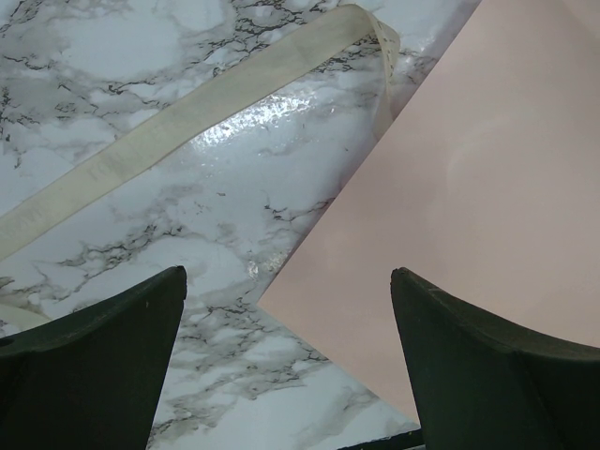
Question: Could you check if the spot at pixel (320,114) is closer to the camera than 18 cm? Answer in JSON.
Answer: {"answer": false}

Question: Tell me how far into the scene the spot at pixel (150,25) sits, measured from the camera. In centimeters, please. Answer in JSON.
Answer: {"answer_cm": 22.7}

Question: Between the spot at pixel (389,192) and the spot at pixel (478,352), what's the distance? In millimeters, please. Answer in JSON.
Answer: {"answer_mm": 181}

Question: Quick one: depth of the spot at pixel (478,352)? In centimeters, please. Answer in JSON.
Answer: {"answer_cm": 7.7}

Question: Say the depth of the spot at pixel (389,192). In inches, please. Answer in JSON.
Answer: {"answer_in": 9.8}

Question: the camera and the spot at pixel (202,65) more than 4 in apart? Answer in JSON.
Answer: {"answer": true}

